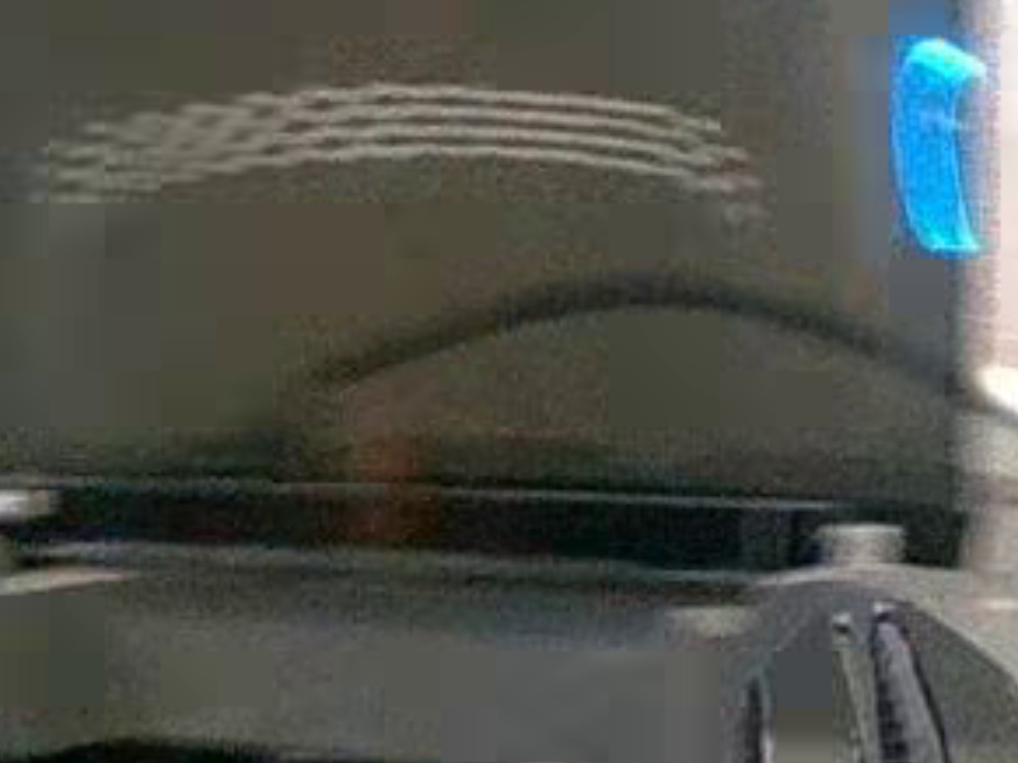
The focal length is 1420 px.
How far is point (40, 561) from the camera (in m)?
0.532
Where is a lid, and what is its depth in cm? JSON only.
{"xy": [407, 106], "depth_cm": 48.9}
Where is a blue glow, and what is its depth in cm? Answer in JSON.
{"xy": [935, 78], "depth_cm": 46.3}
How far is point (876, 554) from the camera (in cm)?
46.0
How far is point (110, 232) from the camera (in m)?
0.526
